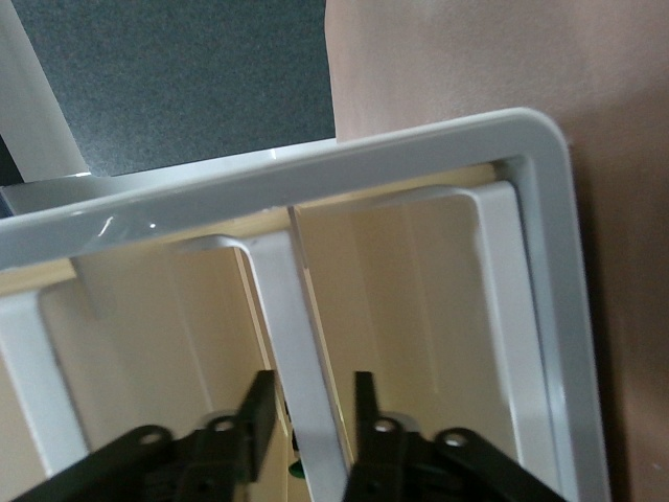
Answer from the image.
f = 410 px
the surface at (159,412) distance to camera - 15.1 centimeters.
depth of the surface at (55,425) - 10.7 centimeters.
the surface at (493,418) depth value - 14.2 centimeters.
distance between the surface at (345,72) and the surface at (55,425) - 39.4 centimeters.
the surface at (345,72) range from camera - 41.4 centimeters.
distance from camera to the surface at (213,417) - 12.1 centimeters.
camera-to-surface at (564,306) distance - 11.9 centimeters.
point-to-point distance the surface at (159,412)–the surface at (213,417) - 4.4 centimeters.
